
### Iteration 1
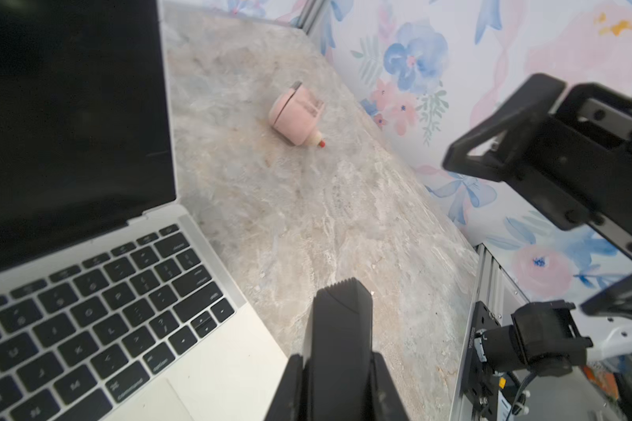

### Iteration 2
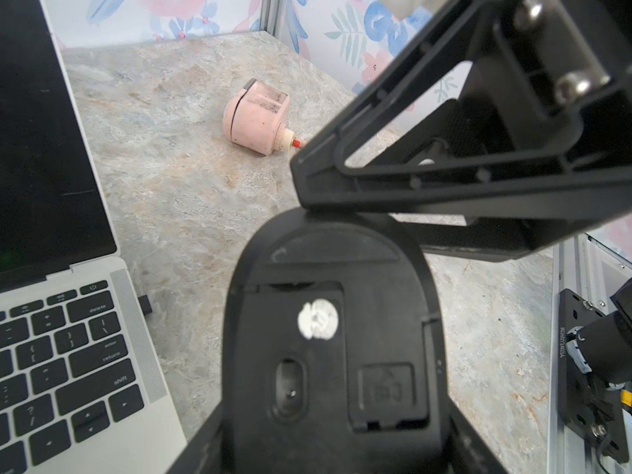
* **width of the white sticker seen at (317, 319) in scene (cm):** 1.0
